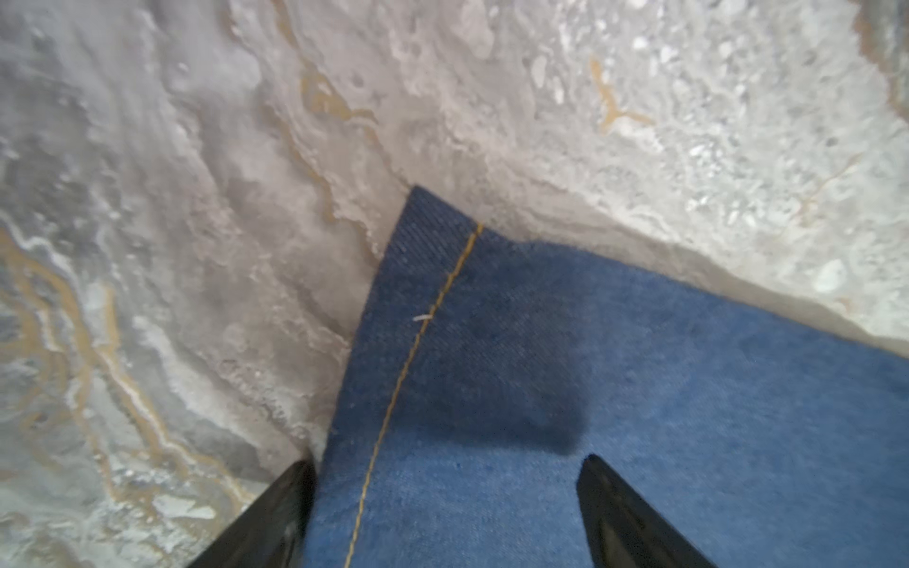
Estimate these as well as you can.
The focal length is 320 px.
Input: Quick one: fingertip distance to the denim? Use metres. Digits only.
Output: 0.051
